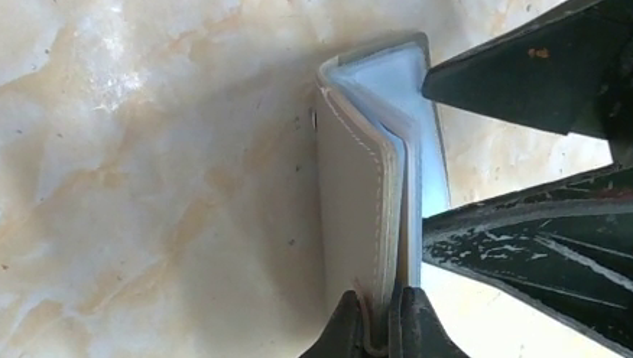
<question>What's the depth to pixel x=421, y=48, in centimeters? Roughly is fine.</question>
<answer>24</answer>
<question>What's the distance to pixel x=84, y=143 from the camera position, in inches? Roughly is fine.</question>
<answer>7</answer>
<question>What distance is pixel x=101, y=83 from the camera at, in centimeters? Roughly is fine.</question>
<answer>18</answer>
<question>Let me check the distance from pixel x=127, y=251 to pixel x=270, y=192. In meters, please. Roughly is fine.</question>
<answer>0.05</answer>
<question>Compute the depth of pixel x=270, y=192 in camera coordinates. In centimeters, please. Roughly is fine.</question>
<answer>21</answer>
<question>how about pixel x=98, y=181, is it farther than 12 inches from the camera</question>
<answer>nope</answer>
